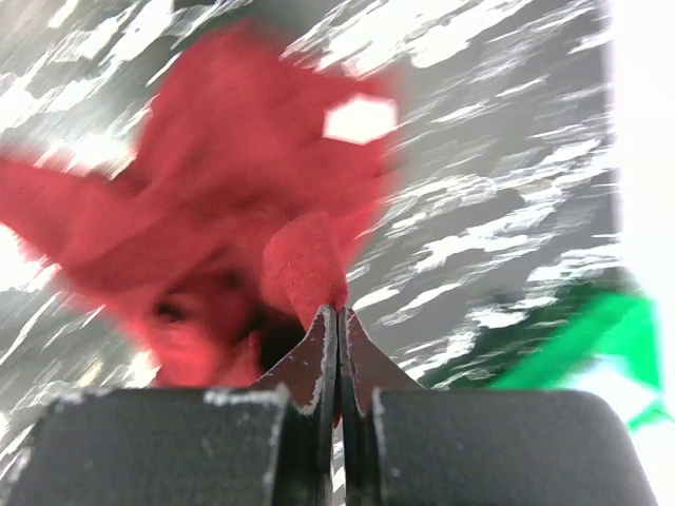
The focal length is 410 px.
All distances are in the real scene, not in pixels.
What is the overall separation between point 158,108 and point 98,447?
304mm

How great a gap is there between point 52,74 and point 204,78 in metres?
0.093

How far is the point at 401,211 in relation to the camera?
0.400 meters

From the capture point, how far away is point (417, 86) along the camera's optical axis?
0.359 meters

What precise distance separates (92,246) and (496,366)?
48.4 centimetres

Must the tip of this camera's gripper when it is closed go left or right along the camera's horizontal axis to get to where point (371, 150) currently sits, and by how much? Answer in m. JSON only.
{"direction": "right", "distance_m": 0.028}

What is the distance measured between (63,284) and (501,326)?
467 mm

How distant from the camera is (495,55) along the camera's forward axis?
1.237 feet

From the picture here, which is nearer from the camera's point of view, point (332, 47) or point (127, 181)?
point (127, 181)

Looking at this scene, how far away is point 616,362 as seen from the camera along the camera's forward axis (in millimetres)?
502

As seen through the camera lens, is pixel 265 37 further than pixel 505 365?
No

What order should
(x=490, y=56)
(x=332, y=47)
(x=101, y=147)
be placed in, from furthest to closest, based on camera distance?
(x=490, y=56) > (x=332, y=47) > (x=101, y=147)

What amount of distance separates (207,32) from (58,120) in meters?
0.116

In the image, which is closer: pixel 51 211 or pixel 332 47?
pixel 51 211

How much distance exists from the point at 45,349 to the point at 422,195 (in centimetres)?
34.8

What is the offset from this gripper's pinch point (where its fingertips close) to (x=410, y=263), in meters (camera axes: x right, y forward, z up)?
(0.073, 0.278, 0.014)

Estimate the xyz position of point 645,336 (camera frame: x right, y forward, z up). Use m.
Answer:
(0.422, 0.566, -0.110)

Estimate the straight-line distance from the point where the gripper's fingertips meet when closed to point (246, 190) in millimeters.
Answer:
182

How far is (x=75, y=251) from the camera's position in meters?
0.298

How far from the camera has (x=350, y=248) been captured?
0.393 metres

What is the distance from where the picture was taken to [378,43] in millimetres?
332

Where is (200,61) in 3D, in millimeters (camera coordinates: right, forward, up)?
(-98, 285, 136)

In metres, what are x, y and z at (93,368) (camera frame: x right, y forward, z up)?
(-0.206, 0.340, -0.092)

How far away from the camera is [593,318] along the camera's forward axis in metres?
0.548

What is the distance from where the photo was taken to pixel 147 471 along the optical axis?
0.030 metres

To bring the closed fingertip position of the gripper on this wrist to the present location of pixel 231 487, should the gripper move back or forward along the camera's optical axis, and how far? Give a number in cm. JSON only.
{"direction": "back", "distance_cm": 11.3}

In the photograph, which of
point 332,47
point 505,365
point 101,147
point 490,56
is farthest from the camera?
point 505,365
